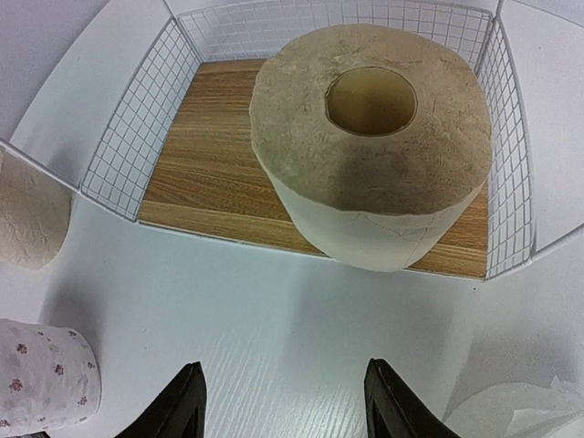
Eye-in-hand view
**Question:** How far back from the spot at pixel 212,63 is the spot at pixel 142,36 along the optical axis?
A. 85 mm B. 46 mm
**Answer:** A.

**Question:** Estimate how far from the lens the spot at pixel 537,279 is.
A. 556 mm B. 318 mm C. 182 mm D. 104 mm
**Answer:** C.

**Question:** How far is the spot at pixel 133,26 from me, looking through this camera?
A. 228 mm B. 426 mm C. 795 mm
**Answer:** B.

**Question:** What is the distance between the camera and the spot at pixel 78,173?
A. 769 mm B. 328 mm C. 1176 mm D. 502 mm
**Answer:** B.

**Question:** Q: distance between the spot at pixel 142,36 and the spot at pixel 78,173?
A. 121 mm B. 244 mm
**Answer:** B.

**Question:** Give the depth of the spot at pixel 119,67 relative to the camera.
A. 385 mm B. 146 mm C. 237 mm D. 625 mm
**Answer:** A.

